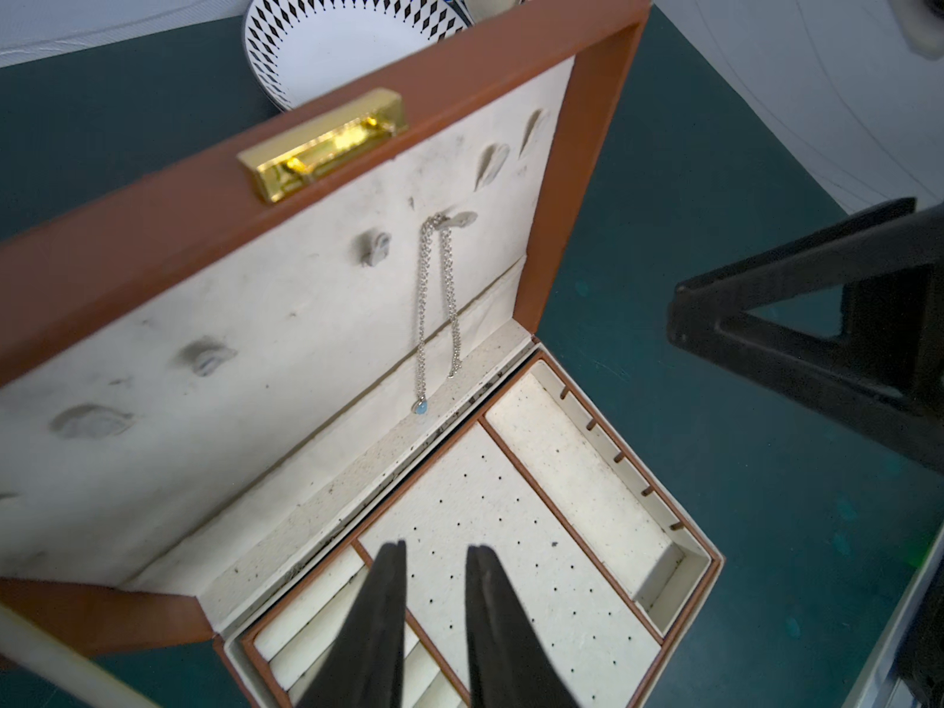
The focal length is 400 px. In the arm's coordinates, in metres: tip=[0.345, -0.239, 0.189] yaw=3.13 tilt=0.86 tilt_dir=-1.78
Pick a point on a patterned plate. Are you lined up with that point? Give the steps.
Patterned plate: pixel (313, 42)
Spot straight below the gripper: (380, 529)
Error right in the picture: about -0.081 m
Error up in the picture: about 0.392 m
Picture right, in the arm's axes = (cos(yaw), sin(yaw)) = (cos(3.13), sin(3.13)) = (-1.000, 0.012)
Picture up, in the arm's axes = (-sin(yaw), cos(yaw)) = (-0.012, -1.000)
Move = error right * picture right + error up * picture up = -0.081 * (-1.000, 0.012) + 0.392 * (-0.012, -1.000) = (0.076, -0.393) m
Goal = tip + move = (0.345, -0.239) + (0.076, -0.393) = (0.421, -0.632) m
Length of the move = sqrt(0.076^2 + (-0.393)^2) = 0.400 m
Lined up (within 0.02 m)? 0.400 >= 0.02, so no
